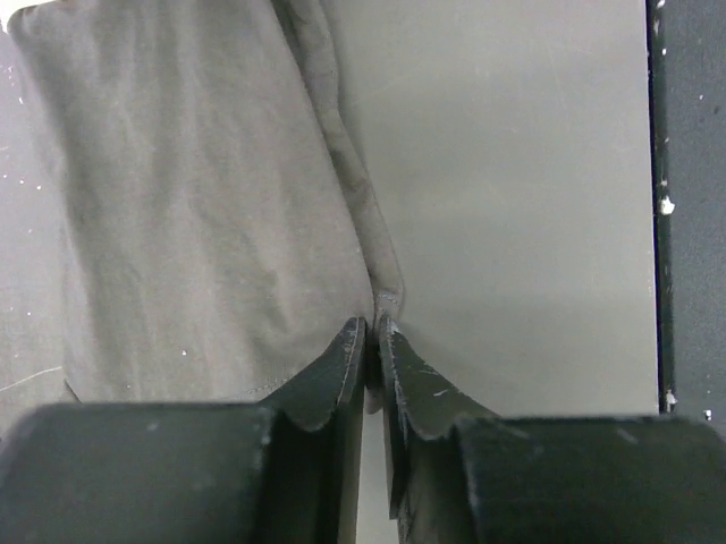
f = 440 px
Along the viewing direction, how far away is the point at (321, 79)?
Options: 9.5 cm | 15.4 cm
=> 15.4 cm
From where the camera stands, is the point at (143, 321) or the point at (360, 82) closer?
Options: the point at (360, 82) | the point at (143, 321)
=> the point at (360, 82)
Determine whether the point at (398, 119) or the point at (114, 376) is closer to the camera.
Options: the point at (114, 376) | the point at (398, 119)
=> the point at (398, 119)
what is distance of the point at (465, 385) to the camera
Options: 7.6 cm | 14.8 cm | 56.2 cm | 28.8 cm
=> 14.8 cm
